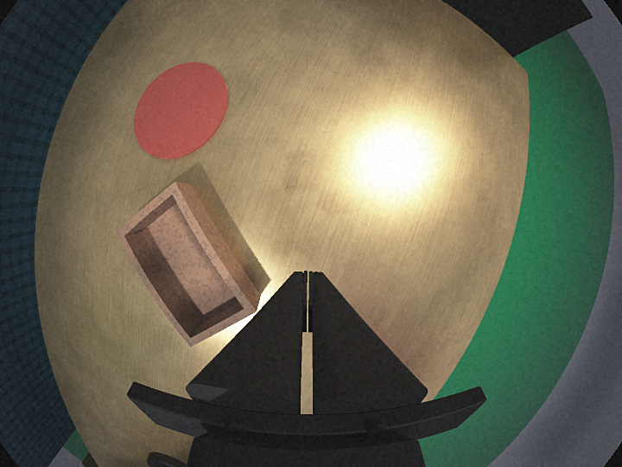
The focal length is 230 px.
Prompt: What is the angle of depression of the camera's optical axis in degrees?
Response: 81 deg

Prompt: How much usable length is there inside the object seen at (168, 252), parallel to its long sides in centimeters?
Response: 9.8 centimeters

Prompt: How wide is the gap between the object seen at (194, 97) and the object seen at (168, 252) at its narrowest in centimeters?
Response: 2.6 centimeters

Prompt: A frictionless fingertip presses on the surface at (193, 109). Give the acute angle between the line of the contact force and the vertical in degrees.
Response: 0 deg

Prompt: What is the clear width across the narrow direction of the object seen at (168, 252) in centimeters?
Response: 5.7 centimeters

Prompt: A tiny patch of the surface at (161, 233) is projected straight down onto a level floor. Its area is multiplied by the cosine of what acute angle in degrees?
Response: 0 deg

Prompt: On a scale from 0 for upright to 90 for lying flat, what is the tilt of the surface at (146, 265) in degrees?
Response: 1 deg

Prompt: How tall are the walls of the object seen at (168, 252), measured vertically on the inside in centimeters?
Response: 2.5 centimeters

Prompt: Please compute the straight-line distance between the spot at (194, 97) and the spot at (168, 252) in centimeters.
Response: 13.7 centimeters

